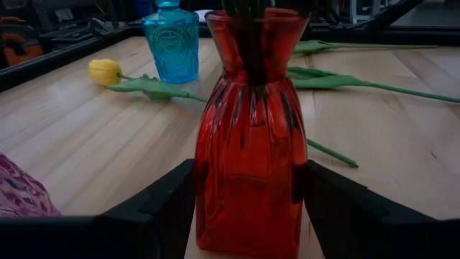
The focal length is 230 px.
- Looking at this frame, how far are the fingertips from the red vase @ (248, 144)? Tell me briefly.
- The red vase @ (248, 144) lies roughly 2.1cm from the fingertips.
